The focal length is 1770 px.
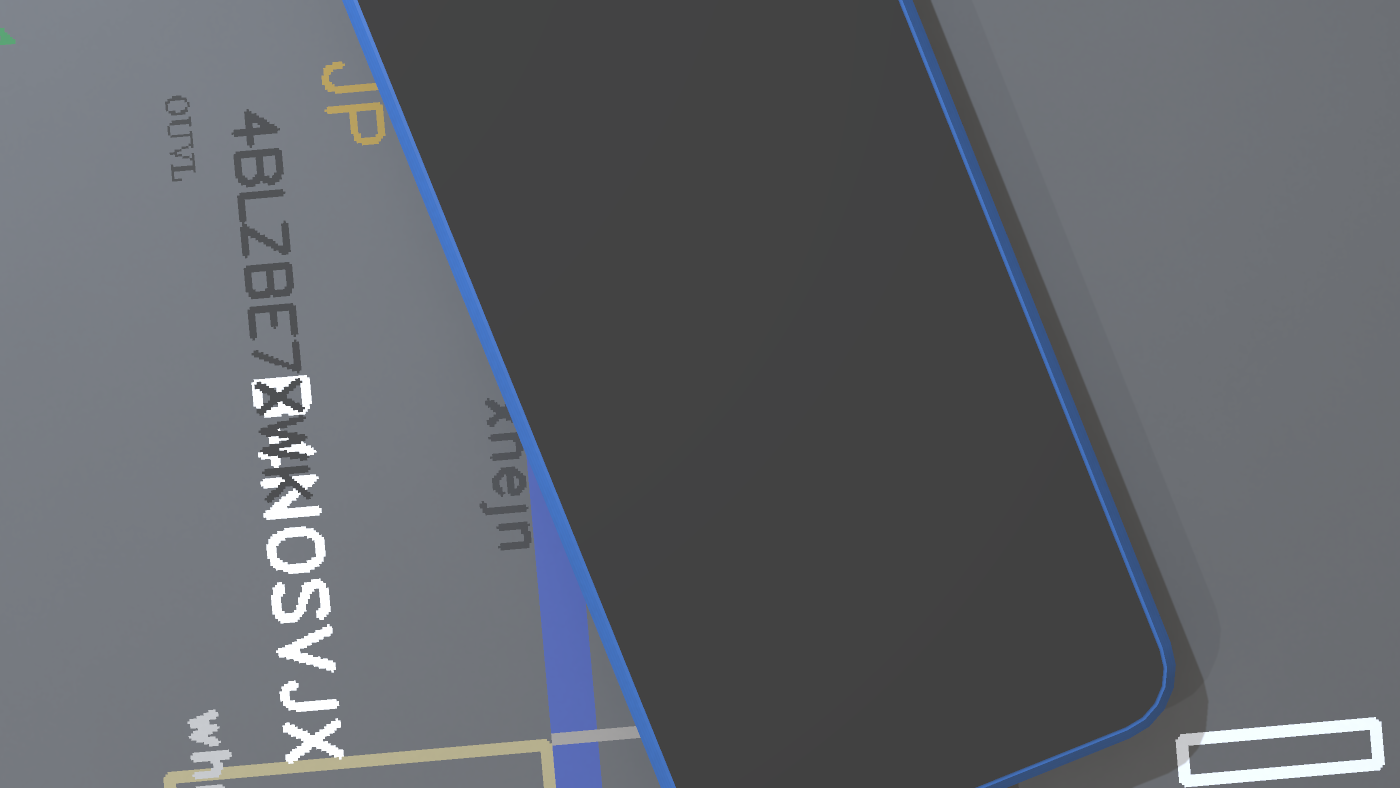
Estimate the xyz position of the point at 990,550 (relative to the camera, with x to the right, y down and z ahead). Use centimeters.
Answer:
(3.7, 2.0, 22.8)

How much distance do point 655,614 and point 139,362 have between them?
7.7cm

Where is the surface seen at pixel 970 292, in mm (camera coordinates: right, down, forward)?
(35, -13, 228)

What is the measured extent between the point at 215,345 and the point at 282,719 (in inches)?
2.00

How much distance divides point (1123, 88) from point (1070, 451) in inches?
1.95

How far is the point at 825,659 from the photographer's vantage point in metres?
0.23

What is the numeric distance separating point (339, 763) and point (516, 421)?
0.05m

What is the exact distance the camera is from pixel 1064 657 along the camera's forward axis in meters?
0.23

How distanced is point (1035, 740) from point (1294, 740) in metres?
0.04

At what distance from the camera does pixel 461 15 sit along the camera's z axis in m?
0.23

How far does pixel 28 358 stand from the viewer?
237mm

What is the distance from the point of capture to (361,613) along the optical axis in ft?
0.78

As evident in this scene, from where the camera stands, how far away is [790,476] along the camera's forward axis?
228 millimetres

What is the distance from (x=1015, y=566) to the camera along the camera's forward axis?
0.749ft

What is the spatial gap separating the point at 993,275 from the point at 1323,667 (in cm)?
6.9

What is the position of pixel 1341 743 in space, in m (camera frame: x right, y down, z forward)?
(0.086, 0.047, 0.237)

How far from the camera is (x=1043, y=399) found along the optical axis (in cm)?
22.8

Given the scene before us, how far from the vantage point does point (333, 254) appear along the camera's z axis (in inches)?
9.31
